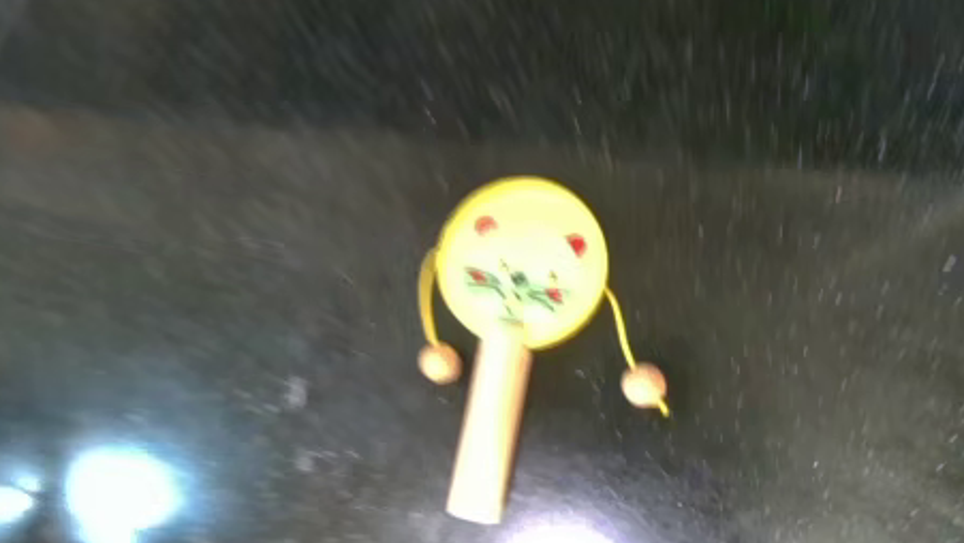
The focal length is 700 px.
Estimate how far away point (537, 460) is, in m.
0.206
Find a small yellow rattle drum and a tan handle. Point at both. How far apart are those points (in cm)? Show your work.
Small yellow rattle drum: pixel (514, 264), depth ≈ 19.4 cm
Tan handle: pixel (486, 458), depth ≈ 19.2 cm
Gap in the image plane ≈ 5.4 cm
Depth gap = 19.4 - 19.2 = 0.2 cm
Total distance = √(gap in the image plane² + depth gap²) = √(5.4² + 0.2²) = 5.4 cm
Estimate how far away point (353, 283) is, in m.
0.225
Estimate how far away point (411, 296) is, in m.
0.219
